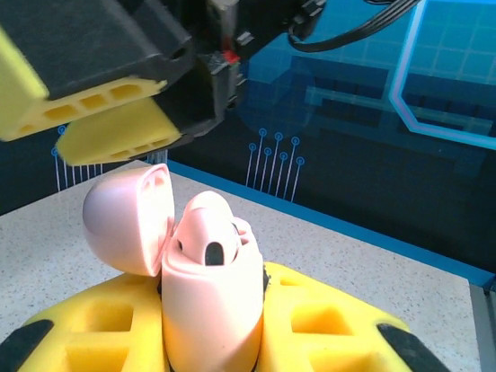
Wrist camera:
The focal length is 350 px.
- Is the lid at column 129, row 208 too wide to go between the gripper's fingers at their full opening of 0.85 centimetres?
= Yes
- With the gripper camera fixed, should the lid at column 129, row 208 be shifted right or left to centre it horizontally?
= right
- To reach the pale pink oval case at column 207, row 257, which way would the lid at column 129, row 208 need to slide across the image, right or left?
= right
